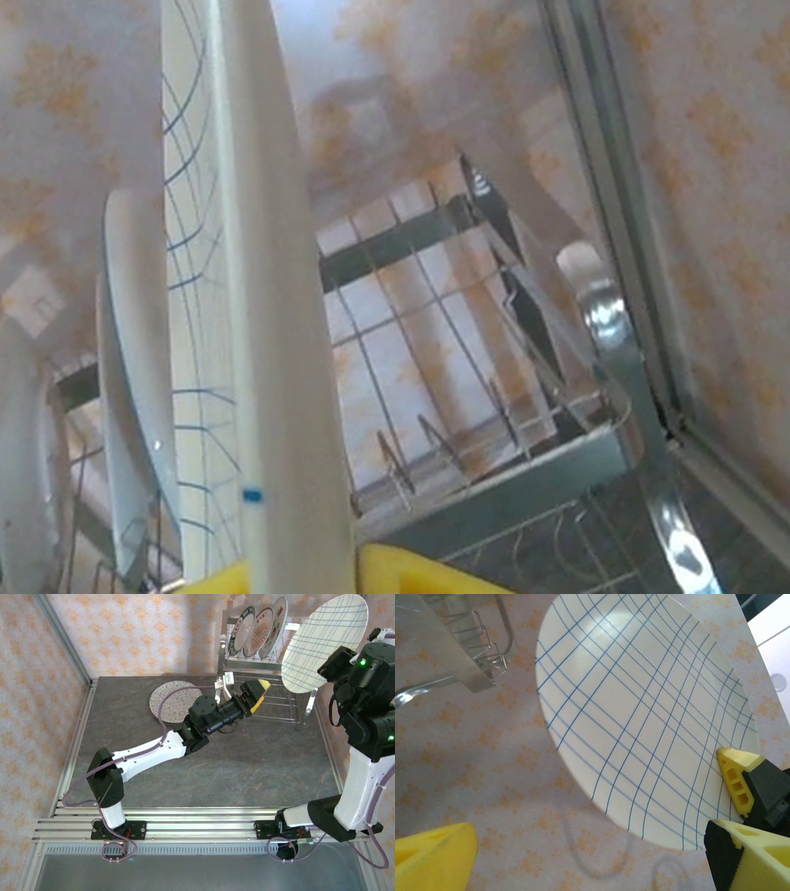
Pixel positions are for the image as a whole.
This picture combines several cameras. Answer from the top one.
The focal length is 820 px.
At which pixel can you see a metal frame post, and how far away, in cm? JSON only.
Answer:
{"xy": [584, 98], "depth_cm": 63.2}

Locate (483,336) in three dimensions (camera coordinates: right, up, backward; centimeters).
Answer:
(7.9, -3.6, -75.0)

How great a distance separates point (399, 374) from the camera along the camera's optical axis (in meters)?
0.740

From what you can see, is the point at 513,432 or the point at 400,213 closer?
the point at 400,213

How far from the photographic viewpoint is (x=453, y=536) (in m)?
0.368

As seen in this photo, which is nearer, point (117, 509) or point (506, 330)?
point (117, 509)

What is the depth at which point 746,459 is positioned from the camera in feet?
2.573

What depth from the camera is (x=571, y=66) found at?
61.4 centimetres

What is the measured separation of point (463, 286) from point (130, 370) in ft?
1.366

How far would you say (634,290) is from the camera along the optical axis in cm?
74.7

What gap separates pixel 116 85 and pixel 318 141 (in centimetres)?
15.0

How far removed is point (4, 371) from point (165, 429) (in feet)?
0.398

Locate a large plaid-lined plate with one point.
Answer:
(272,307)

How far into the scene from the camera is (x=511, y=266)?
1.748 feet

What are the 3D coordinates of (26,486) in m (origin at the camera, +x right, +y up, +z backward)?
(-0.181, -0.093, -0.389)

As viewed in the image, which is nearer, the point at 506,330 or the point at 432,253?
the point at 432,253

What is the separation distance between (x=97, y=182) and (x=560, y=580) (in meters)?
0.476

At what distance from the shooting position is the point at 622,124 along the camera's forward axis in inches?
25.50

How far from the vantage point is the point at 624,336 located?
39.8cm

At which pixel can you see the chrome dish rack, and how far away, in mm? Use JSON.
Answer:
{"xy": [501, 411], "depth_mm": 787}
